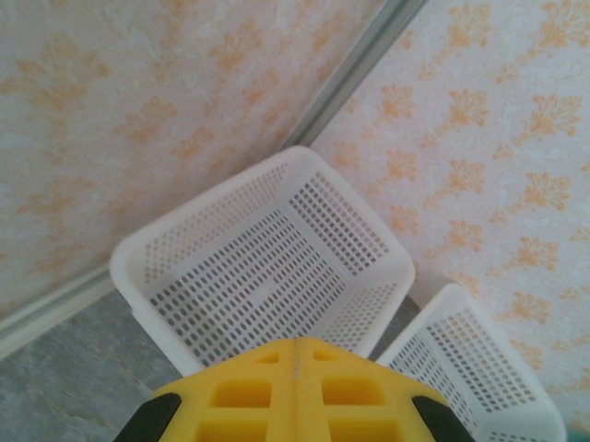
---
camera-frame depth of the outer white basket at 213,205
17.2 inches
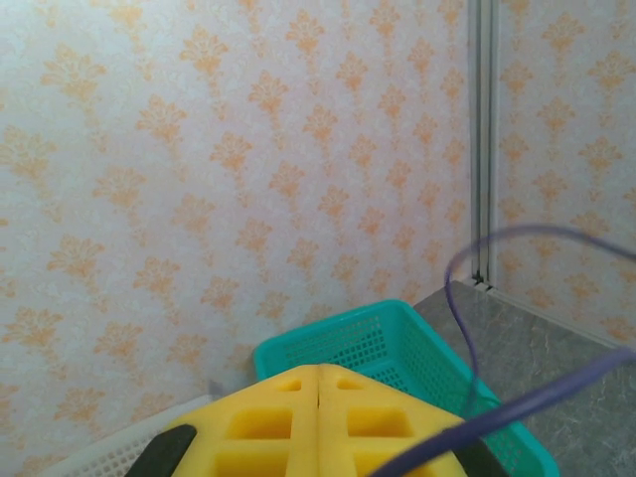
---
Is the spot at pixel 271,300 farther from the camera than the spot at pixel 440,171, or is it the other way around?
the spot at pixel 440,171
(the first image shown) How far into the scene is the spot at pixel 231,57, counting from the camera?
11.9 inches
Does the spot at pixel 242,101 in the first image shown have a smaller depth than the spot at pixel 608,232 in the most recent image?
yes
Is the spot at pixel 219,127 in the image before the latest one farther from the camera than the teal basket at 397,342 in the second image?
no
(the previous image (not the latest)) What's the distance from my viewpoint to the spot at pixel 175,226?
15.5 inches
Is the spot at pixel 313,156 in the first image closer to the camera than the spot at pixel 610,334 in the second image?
yes
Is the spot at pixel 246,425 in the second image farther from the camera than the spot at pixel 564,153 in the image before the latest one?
no
